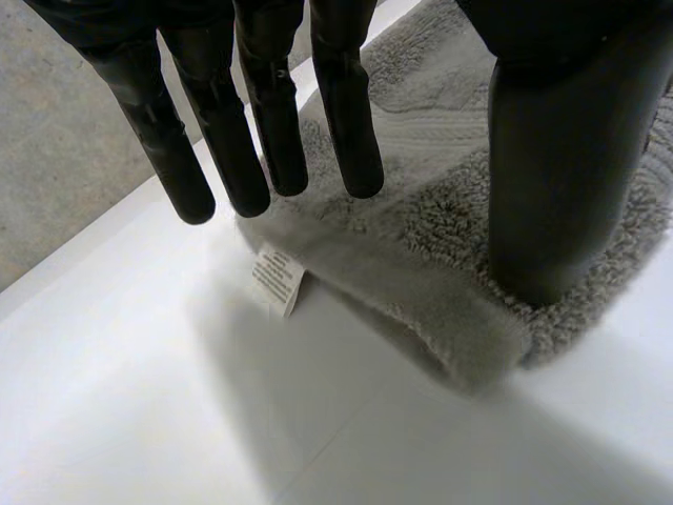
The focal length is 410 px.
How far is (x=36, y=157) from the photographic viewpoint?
497 millimetres

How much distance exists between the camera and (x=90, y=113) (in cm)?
51.4

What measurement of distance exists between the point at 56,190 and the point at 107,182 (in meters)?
0.06

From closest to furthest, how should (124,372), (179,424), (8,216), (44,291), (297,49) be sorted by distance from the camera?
(179,424) < (124,372) < (44,291) < (8,216) < (297,49)

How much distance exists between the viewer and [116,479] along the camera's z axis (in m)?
0.20

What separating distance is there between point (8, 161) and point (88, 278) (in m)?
0.23

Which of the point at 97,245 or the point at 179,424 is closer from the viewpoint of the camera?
the point at 179,424

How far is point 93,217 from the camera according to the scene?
0.54 m

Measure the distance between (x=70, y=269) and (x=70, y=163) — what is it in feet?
0.54

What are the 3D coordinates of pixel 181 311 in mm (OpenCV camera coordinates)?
(-101, 36, 266)

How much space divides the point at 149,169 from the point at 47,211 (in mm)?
134

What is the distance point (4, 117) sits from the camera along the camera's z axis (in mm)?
472

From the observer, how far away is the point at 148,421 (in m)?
0.21

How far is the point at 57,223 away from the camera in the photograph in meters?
0.53

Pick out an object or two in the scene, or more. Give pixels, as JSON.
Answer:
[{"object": "towel", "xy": [421, 210]}, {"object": "small white label", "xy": [279, 279]}]

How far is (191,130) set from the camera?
1.897 feet

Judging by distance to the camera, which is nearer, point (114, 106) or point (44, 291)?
point (44, 291)

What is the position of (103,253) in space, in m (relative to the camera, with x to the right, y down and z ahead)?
(-0.240, -0.003, 0.422)
